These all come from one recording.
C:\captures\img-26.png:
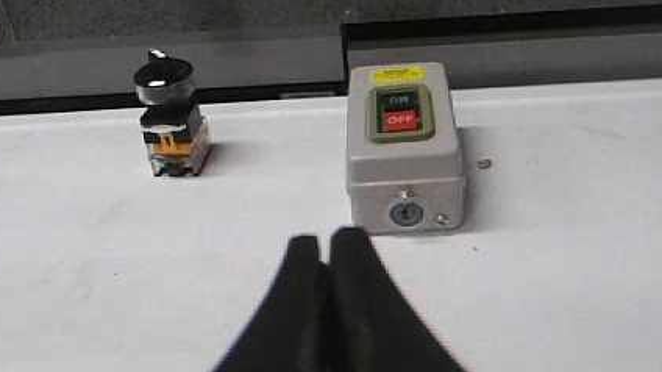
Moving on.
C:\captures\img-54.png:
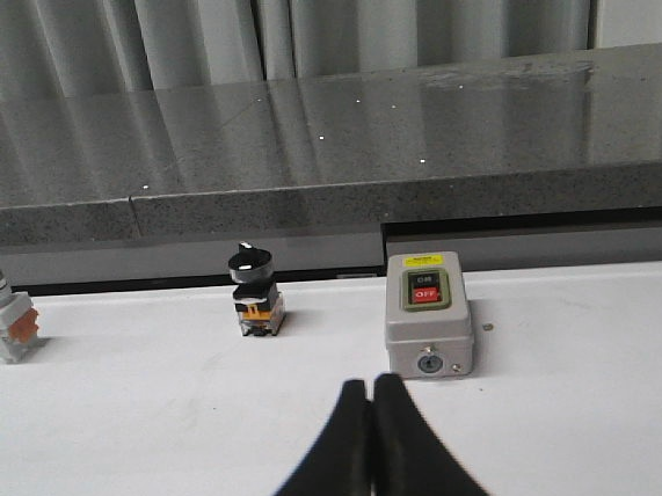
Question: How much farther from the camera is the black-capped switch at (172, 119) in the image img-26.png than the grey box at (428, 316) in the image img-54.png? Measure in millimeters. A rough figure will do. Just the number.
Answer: 67

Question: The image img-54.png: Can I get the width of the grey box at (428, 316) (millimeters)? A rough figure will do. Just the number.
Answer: 57

